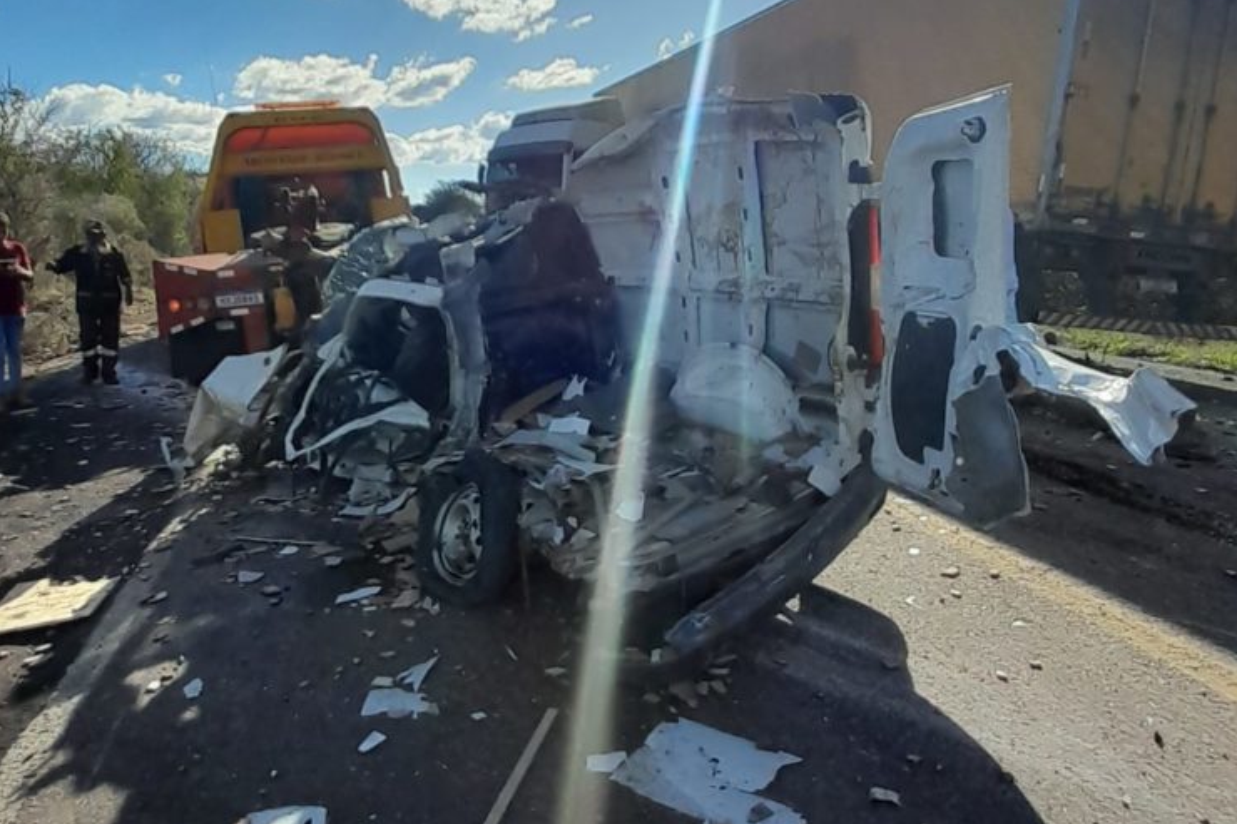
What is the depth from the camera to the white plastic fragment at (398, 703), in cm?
283.6
